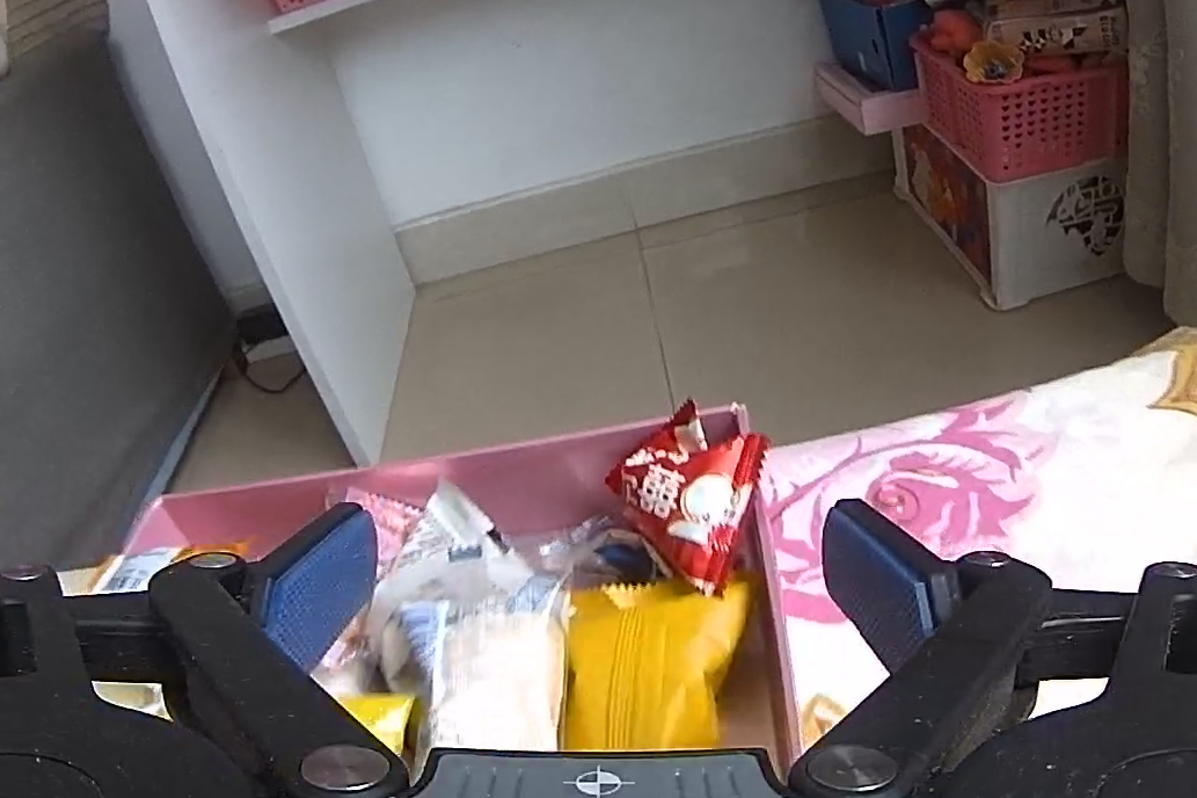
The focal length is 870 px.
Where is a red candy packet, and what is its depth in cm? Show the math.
Location: (687, 491)
Edges: (623, 459), (743, 518)
Apparent size = sqrt((743 - 623)**2 + (518 - 459)**2) = 134 px
Real size ~ 4.2 cm
Distance = focal length * real size / apparent size = 870 * 4.2 / 134 = 27.3 cm
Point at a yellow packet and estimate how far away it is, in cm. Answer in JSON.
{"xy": [648, 648], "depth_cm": 22.1}
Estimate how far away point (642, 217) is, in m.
1.204
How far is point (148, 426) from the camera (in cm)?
88.1
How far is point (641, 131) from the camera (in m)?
1.157
